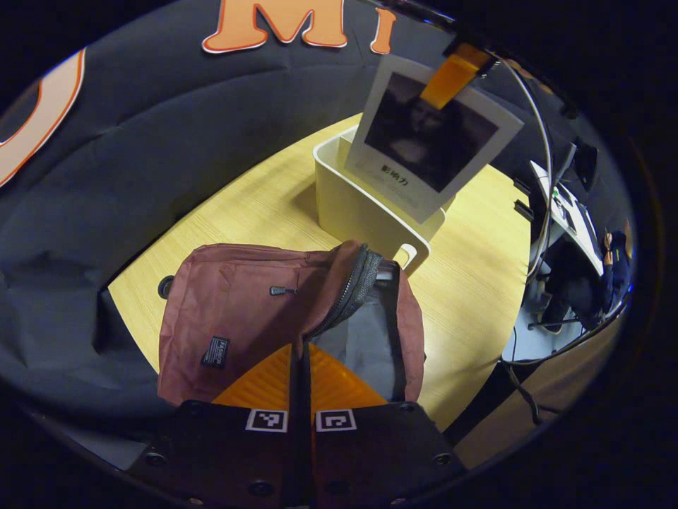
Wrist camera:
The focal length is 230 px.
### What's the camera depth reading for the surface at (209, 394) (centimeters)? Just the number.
19.1

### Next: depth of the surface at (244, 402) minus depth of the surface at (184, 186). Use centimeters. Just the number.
-28.8

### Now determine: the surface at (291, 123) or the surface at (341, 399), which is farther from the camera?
surface at (291, 123)

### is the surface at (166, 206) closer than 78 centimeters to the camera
yes

